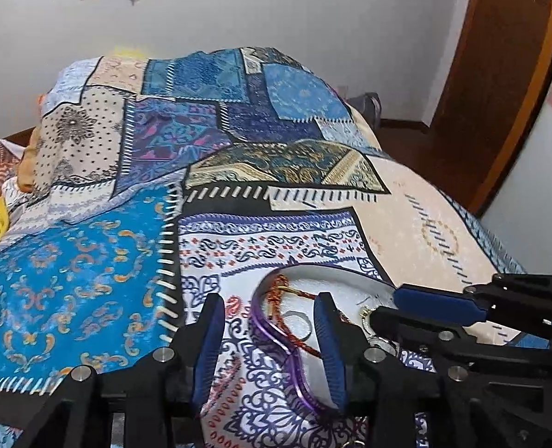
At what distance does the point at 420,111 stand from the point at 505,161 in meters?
1.283

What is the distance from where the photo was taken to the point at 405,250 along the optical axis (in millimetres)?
263

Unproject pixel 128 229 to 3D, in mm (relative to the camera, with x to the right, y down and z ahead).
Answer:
(-134, 4, 234)

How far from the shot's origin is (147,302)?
181mm

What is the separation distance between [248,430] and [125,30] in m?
1.485

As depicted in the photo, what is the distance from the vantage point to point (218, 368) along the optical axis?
0.165 meters

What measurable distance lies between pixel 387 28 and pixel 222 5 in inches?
39.44

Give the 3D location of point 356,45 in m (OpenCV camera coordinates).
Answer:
(0.485, -1.068, 1.408)

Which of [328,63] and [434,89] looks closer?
[328,63]

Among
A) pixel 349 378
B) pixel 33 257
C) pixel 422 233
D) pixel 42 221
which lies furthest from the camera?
pixel 42 221

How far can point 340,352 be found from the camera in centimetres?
7.9

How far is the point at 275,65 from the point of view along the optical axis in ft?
2.195

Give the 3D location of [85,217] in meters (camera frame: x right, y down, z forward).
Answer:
(-0.262, -0.010, 0.328)

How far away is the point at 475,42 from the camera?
1255 millimetres

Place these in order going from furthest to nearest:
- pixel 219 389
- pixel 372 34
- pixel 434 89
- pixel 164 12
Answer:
pixel 434 89 > pixel 372 34 > pixel 164 12 > pixel 219 389

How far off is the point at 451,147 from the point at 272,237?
1998 mm

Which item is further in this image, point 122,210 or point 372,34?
point 372,34

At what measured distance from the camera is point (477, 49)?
1.260 meters

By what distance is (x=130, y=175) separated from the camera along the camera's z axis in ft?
1.304

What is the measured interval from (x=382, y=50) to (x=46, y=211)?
1873mm

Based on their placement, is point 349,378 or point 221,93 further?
point 221,93

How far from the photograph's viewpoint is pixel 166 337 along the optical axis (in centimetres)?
17.0

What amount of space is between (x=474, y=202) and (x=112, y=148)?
4.459ft
